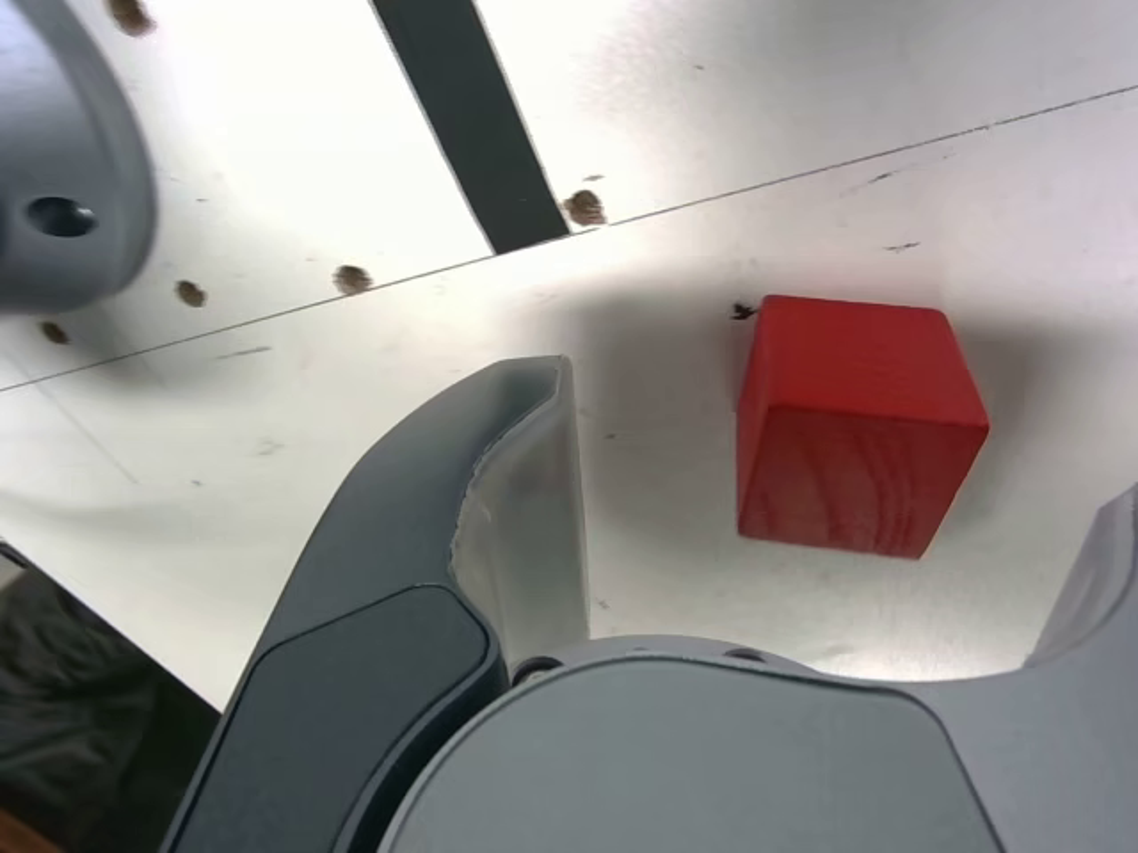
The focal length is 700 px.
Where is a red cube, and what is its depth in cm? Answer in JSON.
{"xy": [863, 418], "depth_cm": 12.9}
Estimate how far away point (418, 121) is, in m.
0.15
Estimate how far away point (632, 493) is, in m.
0.21
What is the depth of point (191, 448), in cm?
23.8
